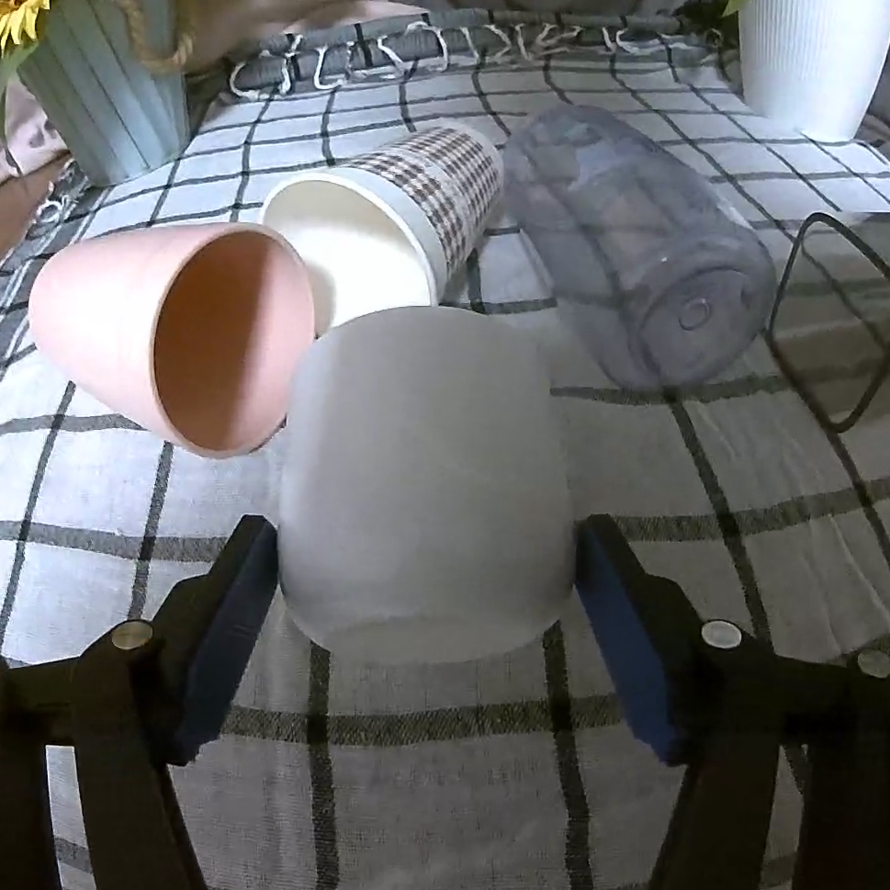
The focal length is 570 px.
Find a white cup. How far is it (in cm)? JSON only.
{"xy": [423, 496], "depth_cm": 9.8}
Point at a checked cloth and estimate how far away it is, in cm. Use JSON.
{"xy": [485, 803], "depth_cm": 10.3}
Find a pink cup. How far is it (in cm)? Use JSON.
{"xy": [184, 326], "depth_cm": 18.0}
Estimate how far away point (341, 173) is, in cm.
16.9
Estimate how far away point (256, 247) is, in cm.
17.3
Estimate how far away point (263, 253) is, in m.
0.18
